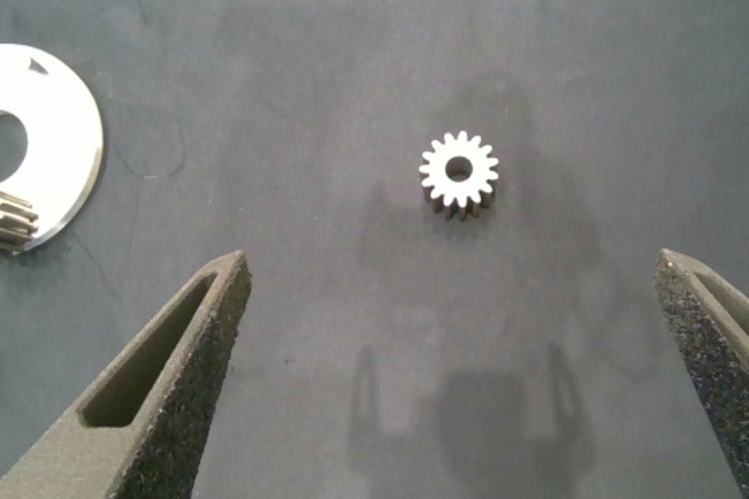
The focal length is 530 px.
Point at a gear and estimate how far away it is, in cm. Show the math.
Position in the image: (457, 175)
Opposite edges: (459, 133), (459, 215)
Span in pixels = 215 - 133 = 82 px
True span ~ 4.4 cm
Depth = focal length * true span / span in pixels = 530 * 4.4 / 82 = 28.4 cm
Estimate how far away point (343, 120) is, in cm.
31.4
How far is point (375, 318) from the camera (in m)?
0.296
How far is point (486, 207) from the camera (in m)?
0.297
